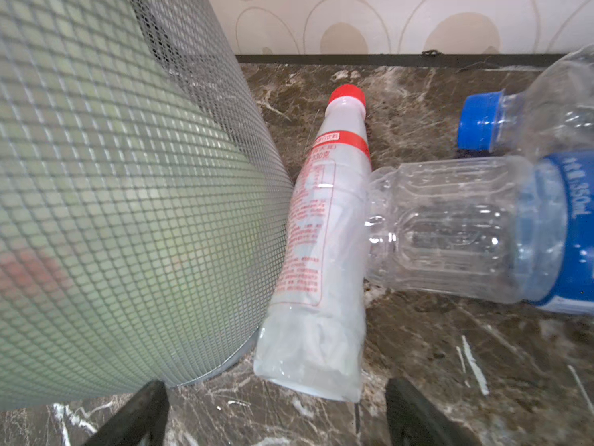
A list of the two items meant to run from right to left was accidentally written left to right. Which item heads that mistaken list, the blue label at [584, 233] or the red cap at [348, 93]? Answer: the red cap
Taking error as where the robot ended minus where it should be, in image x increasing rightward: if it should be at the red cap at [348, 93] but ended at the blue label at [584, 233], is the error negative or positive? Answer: positive
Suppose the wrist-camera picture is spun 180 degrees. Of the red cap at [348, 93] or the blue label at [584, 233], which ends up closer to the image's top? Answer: the blue label
